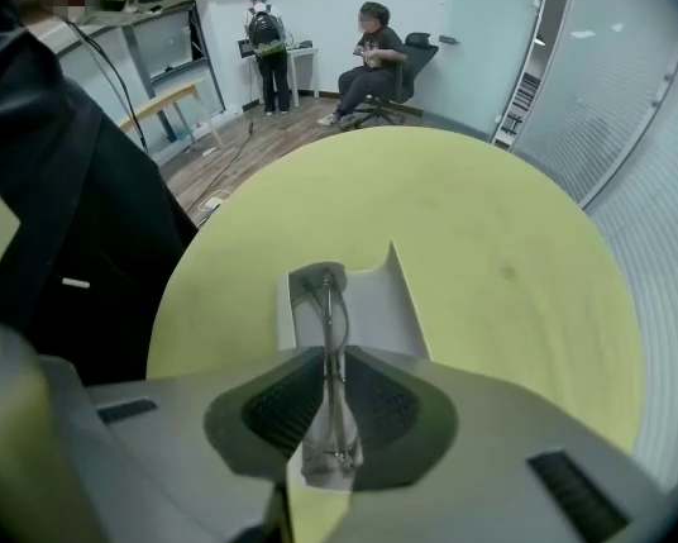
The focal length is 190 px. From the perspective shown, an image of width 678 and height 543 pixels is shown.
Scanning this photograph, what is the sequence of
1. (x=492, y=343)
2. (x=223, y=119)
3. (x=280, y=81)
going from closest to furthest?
(x=492, y=343) → (x=280, y=81) → (x=223, y=119)

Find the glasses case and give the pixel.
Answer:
(380,304)

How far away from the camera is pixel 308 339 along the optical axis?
154mm

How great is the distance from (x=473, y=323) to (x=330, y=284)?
13.7 centimetres

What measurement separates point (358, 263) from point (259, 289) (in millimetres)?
97

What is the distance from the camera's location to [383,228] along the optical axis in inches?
8.08

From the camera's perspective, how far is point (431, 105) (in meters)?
1.551

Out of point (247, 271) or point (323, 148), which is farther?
point (323, 148)

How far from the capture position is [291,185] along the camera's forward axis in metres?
0.236

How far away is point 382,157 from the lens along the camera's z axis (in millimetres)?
270

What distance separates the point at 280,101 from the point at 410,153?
2457 mm

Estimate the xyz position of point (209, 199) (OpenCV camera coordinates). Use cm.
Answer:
(-95.4, -51.8, 116.2)

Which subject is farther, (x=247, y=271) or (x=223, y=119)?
(x=223, y=119)

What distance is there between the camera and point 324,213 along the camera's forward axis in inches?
8.43

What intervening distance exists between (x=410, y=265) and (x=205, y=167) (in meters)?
1.962

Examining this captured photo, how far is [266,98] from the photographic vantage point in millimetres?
1678

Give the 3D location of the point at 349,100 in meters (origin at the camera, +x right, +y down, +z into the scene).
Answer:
(0.120, -1.501, 1.311)

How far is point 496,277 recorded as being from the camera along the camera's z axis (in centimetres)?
17.8
